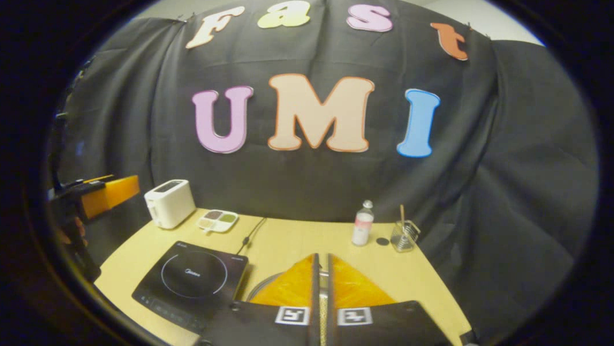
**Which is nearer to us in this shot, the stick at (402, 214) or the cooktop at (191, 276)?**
The cooktop.

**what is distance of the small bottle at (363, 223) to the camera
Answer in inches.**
About 23.6 in.

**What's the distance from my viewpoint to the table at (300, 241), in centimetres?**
Close to 65.3 cm.

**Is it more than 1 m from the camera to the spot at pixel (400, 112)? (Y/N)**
N

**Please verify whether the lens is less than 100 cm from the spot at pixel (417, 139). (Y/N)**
Y

